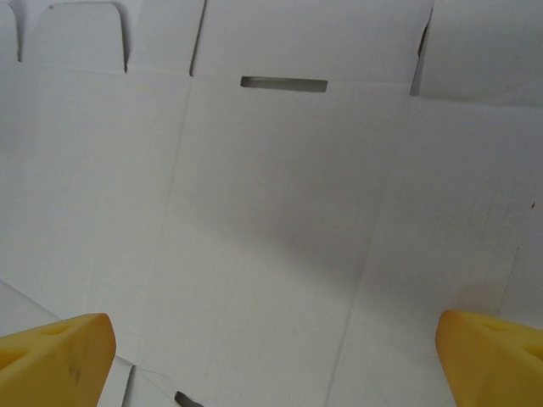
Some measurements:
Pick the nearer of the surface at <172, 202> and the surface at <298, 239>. the surface at <298, 239>
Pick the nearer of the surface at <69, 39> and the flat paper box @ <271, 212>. the flat paper box @ <271, 212>
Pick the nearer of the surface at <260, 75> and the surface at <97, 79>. the surface at <260, 75>
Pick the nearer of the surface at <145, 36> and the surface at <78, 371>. the surface at <78, 371>
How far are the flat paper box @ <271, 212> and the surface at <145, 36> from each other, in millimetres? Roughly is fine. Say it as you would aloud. one hundred thirteen millimetres
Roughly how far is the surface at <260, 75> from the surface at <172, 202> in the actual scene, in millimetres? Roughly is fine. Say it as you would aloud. seventy-one millimetres
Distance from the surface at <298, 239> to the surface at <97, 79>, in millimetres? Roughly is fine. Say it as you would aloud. one hundred forty-three millimetres
